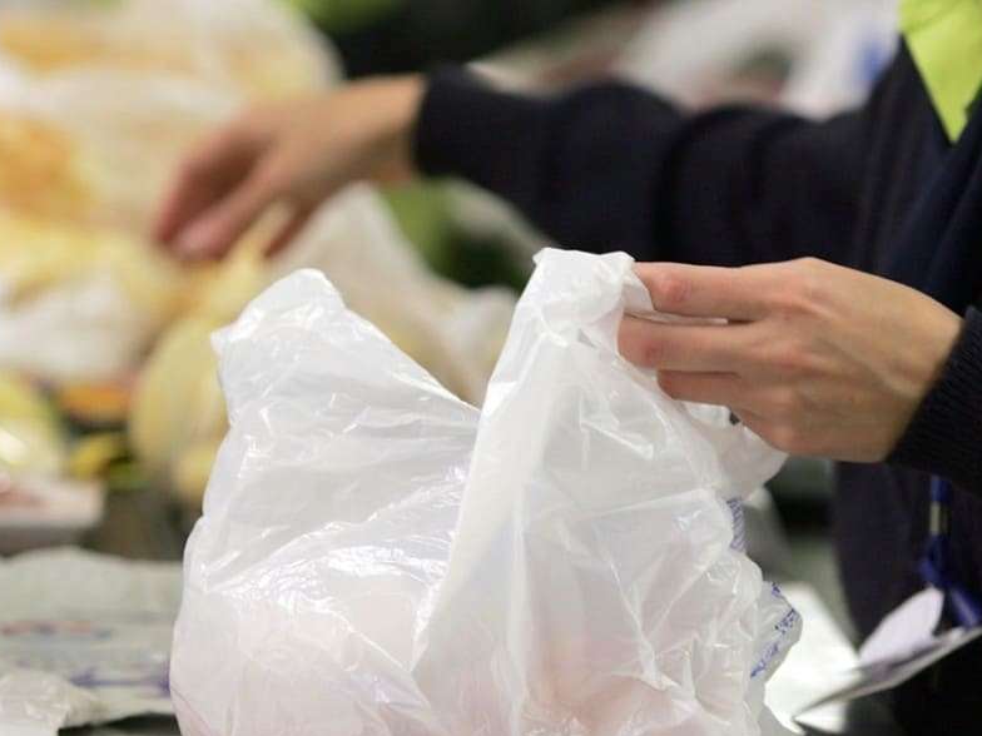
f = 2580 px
what depth is the bagged produce at (474, 543) at
Roughly is fine.
=> 119 cm
